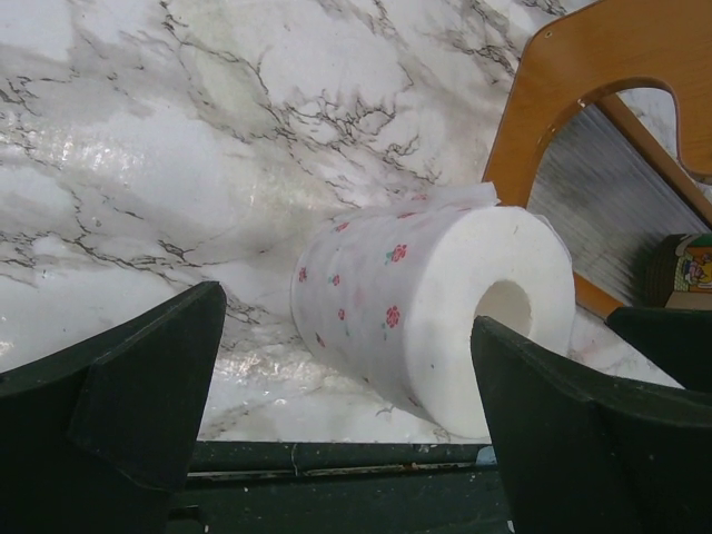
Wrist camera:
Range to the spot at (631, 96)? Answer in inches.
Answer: Around 17.5 inches
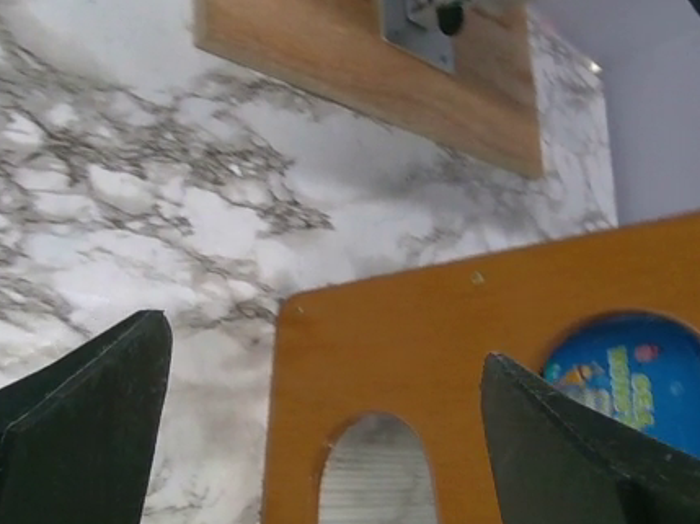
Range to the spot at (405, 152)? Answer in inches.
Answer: Around 21.9 inches
